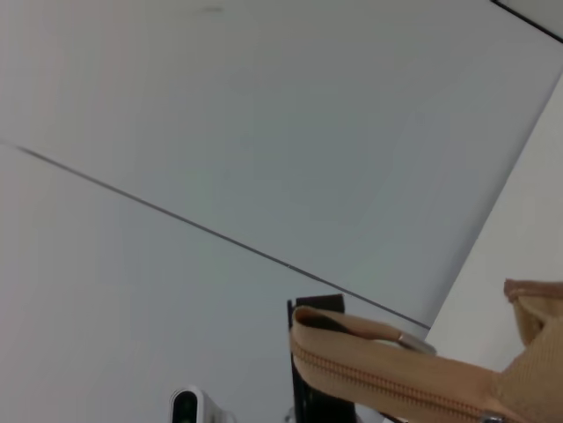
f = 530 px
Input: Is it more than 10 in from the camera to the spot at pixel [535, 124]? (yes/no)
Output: Yes
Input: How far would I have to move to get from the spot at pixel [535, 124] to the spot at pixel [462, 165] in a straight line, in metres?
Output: 0.11
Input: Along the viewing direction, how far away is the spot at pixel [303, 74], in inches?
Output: 25
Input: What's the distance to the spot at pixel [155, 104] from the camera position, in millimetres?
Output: 626
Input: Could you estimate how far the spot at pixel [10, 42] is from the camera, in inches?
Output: 23
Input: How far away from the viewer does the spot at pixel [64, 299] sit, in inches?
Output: 25
